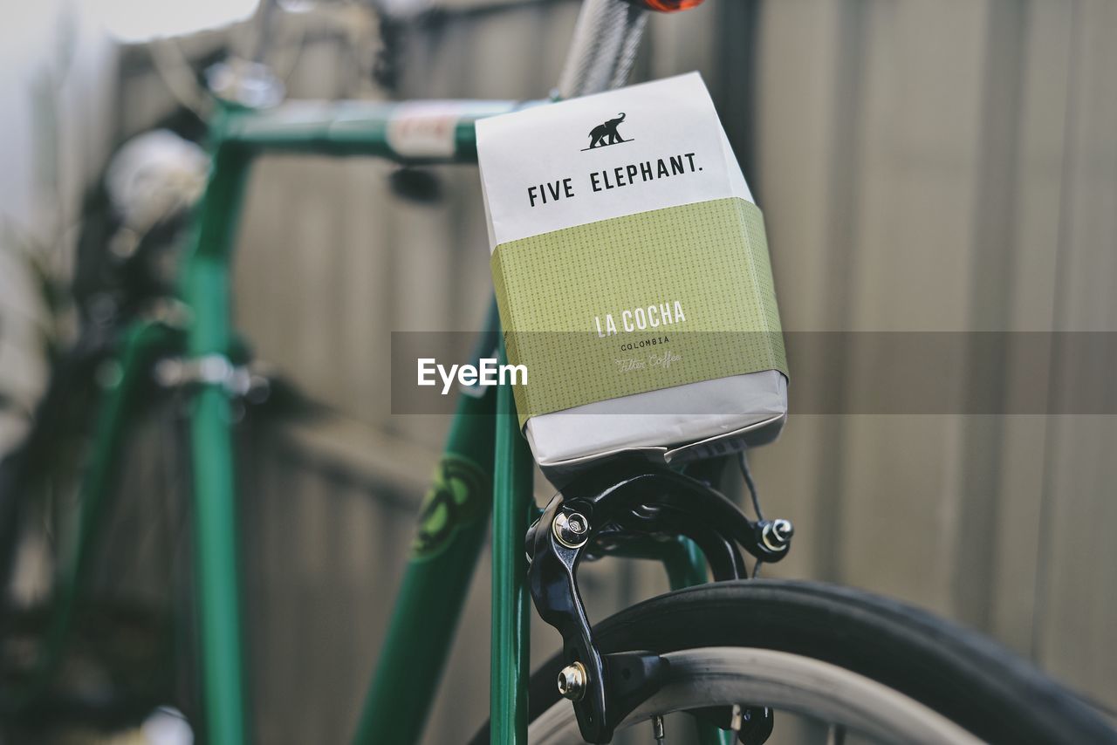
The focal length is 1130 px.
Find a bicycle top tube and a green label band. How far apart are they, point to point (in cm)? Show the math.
Bicycle top tube: pixel (361, 127), depth ≈ 74.3 cm
Green label band: pixel (639, 305), depth ≈ 48.5 cm
Gap across the image ≈ 21.1 cm
Depth gap = 74.3 - 48.5 = 25.8 cm
Distance = sqrt(gap across the image^2 + depth gap^2) = sqrt(21.1^2 + 25.8^2) = 33.3 cm
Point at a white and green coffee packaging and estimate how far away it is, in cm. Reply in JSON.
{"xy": [631, 277], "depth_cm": 48.7}
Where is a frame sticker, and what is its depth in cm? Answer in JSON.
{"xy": [450, 505], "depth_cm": 63.9}
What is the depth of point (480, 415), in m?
0.622
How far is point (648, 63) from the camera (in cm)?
84.3
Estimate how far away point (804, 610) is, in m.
0.443
